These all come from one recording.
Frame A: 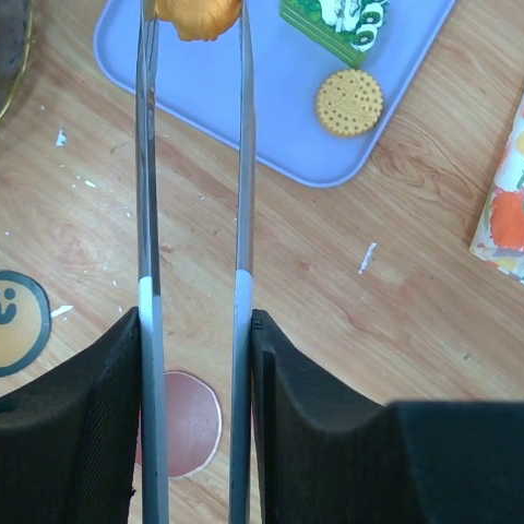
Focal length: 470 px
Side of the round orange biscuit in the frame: right.
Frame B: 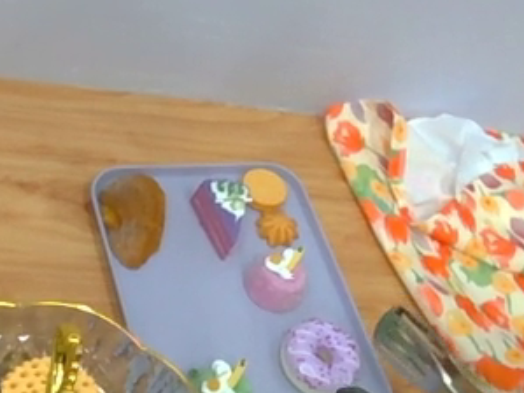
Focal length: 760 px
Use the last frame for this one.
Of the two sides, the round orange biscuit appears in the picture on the left.
